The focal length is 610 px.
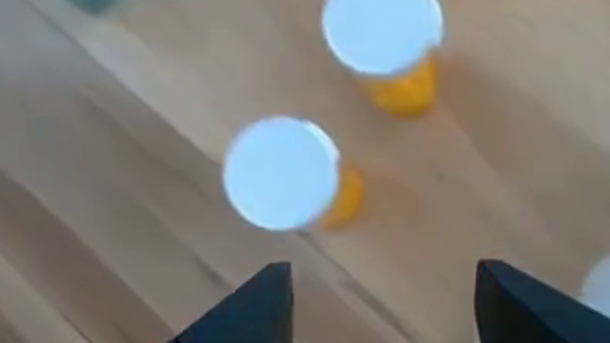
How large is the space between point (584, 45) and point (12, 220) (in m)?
0.36

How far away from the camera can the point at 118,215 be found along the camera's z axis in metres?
0.39

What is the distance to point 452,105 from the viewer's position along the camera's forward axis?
19.4 cm

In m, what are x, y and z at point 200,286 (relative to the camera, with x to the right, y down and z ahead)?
(-0.063, 0.069, 0.366)

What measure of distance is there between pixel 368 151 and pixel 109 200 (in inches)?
9.41

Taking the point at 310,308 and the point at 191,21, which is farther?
the point at 310,308

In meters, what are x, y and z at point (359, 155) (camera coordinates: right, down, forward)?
(0.018, -0.005, 0.199)

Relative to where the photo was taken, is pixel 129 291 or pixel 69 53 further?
pixel 69 53

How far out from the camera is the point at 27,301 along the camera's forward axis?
39.3 centimetres

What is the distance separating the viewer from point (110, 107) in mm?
395

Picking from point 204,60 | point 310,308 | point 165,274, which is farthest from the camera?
point 165,274

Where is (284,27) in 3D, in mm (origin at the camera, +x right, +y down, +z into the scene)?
(-7, -50, 212)

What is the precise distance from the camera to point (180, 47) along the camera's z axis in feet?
0.72

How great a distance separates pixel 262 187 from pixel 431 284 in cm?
7.6

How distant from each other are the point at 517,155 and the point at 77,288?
30.0 centimetres

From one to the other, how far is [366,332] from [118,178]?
0.598 ft

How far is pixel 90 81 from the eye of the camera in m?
0.40

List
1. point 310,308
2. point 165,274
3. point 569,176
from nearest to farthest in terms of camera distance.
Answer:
1. point 569,176
2. point 310,308
3. point 165,274

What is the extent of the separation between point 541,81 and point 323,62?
7.2cm

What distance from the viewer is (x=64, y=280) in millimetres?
388

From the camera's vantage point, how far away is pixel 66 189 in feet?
1.30

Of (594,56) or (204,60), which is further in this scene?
(204,60)

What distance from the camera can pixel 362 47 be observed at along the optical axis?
14.0cm
